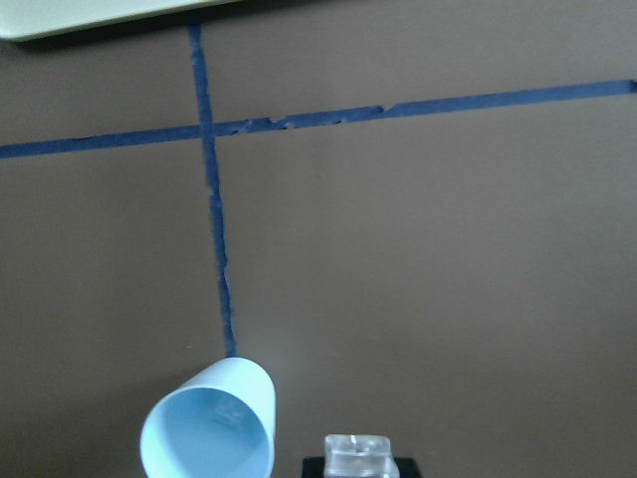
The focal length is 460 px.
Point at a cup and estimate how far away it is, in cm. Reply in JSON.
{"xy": [211, 428], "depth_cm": 33.4}
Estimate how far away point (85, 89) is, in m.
0.34
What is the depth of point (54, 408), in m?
0.35
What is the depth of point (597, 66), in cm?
32.1
